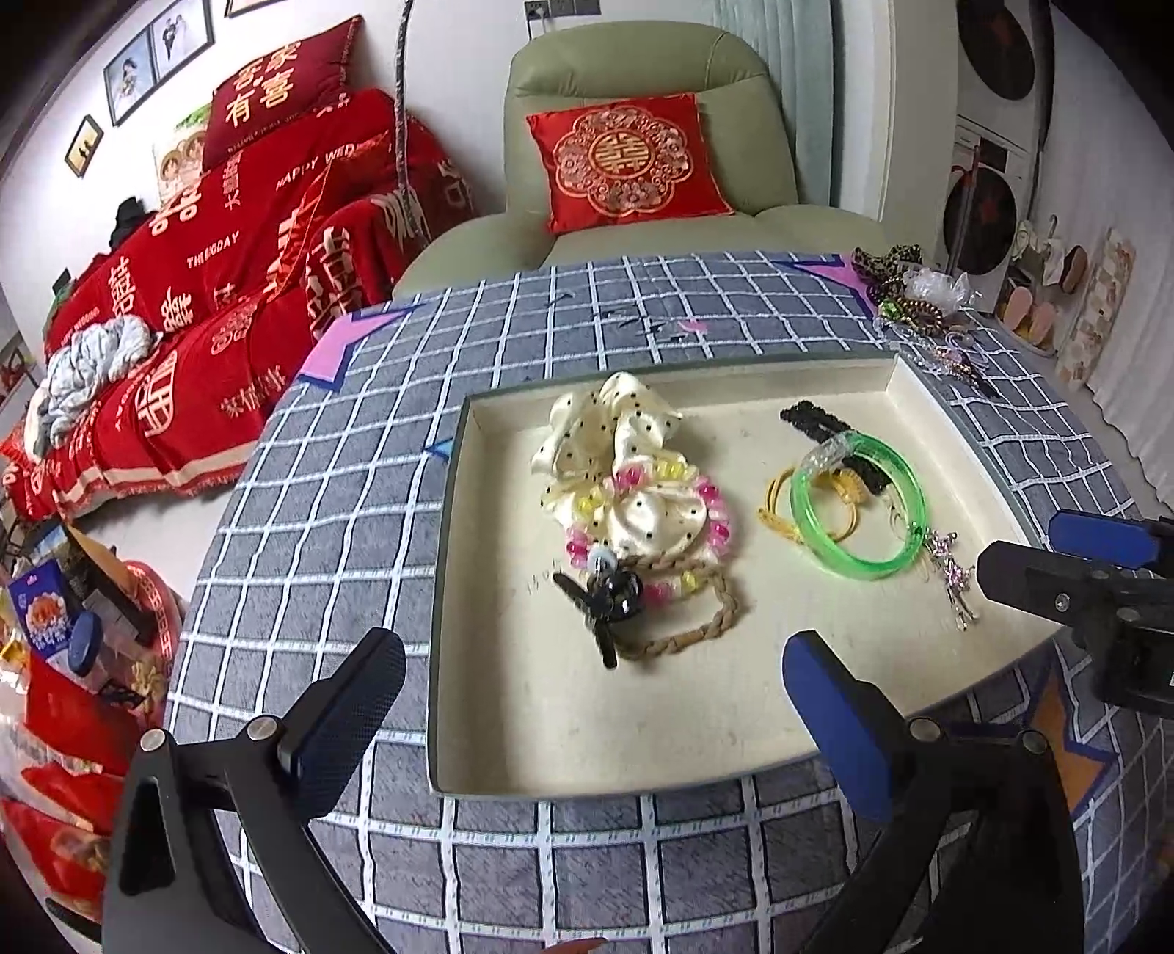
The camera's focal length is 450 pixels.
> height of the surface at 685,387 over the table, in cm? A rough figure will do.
2
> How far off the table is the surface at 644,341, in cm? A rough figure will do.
0
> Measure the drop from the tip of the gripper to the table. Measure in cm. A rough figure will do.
6
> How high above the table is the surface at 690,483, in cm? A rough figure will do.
3
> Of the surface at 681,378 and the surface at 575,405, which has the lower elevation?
surface at 681,378
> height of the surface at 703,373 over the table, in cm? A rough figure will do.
3
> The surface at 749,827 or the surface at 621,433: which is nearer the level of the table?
surface at 749,827
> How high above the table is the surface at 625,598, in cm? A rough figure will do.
3
